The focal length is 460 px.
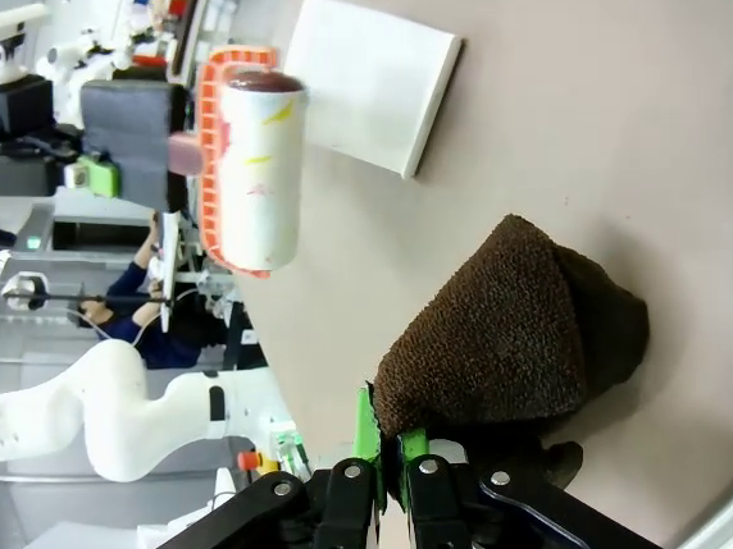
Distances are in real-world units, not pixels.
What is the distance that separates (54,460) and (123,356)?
3014mm

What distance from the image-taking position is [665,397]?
169 mm

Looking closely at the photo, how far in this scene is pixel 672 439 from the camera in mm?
163

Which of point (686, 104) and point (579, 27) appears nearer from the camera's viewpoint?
point (686, 104)

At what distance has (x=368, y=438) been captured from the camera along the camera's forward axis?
0.12m

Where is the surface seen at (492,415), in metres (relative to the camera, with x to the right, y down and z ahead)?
(0.035, 0.039, 0.124)

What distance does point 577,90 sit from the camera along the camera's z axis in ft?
0.70

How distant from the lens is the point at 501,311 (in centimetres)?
13.1

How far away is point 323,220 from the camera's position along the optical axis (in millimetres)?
466

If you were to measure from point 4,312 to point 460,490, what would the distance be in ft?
14.85

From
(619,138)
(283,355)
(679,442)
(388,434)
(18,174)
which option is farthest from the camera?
(283,355)

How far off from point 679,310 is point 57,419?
716 millimetres

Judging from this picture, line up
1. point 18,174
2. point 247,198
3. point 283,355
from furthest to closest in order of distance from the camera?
point 283,355 → point 18,174 → point 247,198

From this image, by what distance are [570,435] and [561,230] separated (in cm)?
10.4

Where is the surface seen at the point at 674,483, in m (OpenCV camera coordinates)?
(0.133, 0.090, 0.158)

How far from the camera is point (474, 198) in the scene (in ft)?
0.92

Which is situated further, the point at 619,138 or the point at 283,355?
the point at 283,355

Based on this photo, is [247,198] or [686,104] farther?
[247,198]

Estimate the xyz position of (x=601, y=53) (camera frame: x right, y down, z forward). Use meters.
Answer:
(0.119, -0.113, 0.199)

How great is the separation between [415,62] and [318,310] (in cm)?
26.4

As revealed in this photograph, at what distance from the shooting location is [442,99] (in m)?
0.31

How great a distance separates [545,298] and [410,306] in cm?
20.6

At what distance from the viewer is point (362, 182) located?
403mm
